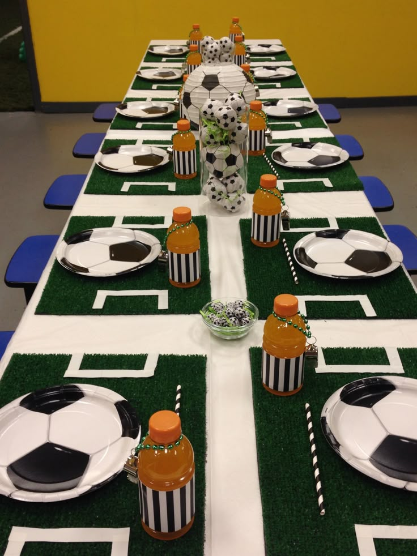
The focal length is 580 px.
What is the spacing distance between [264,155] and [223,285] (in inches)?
36.1

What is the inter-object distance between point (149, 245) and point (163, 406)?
0.62 meters

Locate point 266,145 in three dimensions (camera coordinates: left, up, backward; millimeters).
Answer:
(-230, 532, -2316)

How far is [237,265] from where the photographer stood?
155cm

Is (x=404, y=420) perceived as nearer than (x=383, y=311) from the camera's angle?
Yes

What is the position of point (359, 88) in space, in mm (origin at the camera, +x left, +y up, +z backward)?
(-1332, 1672, -5105)

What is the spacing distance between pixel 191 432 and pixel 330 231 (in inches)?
32.1

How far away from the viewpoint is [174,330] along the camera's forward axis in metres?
1.31

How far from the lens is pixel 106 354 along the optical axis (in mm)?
1232

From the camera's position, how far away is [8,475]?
93 cm

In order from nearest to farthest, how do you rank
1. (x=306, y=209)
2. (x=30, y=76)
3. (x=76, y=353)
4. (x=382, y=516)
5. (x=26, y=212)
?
(x=382, y=516) < (x=76, y=353) < (x=306, y=209) < (x=26, y=212) < (x=30, y=76)

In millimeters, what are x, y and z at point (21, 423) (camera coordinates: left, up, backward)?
(332, -258, -1026)

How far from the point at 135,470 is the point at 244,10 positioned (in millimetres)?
4612

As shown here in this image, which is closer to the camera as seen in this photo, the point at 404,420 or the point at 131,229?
the point at 404,420

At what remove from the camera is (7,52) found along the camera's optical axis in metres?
6.96

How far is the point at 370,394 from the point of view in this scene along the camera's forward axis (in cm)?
107

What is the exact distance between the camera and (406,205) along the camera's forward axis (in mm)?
3529

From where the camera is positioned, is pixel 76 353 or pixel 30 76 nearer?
pixel 76 353

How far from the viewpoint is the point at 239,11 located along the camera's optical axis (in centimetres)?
473

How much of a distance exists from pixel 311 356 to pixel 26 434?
0.53m

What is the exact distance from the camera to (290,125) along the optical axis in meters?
2.52

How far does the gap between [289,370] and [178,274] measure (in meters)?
0.46

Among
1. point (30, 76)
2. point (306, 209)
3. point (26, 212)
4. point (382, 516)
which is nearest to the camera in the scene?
point (382, 516)
